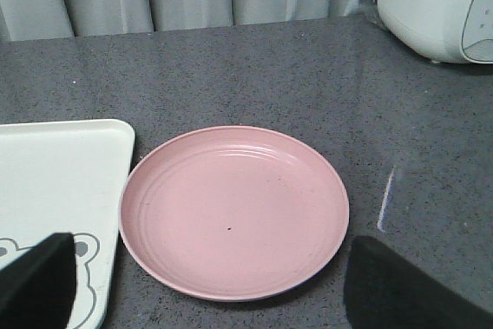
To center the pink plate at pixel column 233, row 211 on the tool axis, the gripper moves 2 cm right and 11 cm down.
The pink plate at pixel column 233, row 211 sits 27 cm from the gripper's fingertips.
